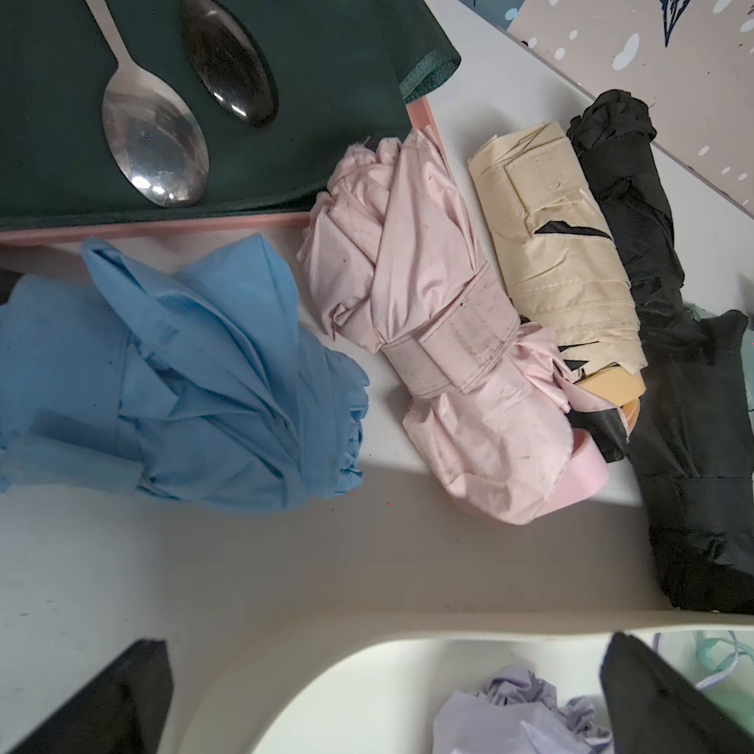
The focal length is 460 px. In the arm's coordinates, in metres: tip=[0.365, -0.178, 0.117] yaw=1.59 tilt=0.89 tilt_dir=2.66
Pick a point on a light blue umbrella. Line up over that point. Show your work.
Light blue umbrella: at (96, 373)
Where the gripper would land: (255, 600)
Gap right in the image: about -0.063 m
Gap up in the image: about 0.064 m
Image right, in the arm's axes = (cos(yaw), sin(yaw)) = (cos(1.59), sin(1.59)) = (-0.019, 1.000)
Image up, in the arm's axes = (-sin(yaw), cos(yaw)) = (-1.000, -0.019)
Move = gap right * image right + gap up * image up = -0.063 * (-0.019, 1.000) + 0.064 * (-1.000, -0.019) = (-0.063, -0.064) m
Goal = tip + move = (0.365, -0.178) + (-0.063, -0.064) = (0.302, -0.242) m
Distance to move = sqrt((-0.063)^2 + (-0.064)^2) = 0.090 m
Already lined up (within 0.02 m)? 0.090 >= 0.02, so no
